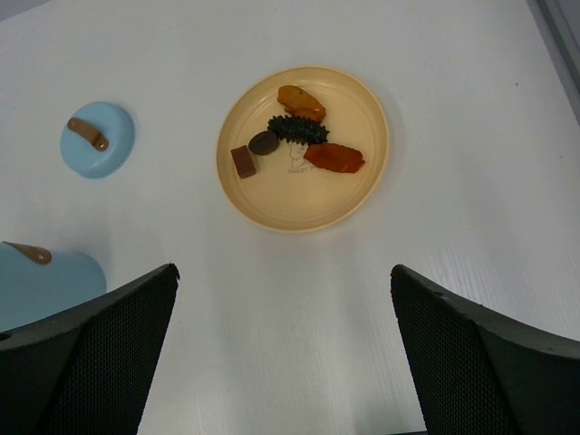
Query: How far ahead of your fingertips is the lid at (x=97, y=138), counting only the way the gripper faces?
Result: About 30.4 cm
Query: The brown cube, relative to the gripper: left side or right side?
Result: Left
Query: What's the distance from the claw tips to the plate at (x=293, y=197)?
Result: About 26.6 cm
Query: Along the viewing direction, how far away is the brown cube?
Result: About 42.3 cm
